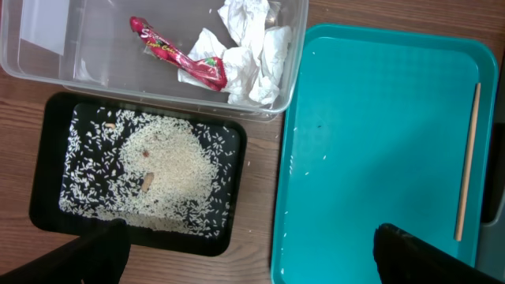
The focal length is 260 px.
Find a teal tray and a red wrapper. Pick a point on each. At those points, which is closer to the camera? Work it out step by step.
Teal tray: at (377, 113), depth ~ 38.4 cm
Red wrapper: at (206, 69), depth ~ 34.2 cm
Comparison: 34.2 < 38.4
Closer: red wrapper
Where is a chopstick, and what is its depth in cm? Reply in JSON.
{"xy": [463, 194], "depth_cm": 38.4}
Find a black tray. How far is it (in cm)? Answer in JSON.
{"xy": [51, 220], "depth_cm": 37.0}
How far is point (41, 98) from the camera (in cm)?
37.3
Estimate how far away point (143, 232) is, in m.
0.376
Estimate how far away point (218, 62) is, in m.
0.344
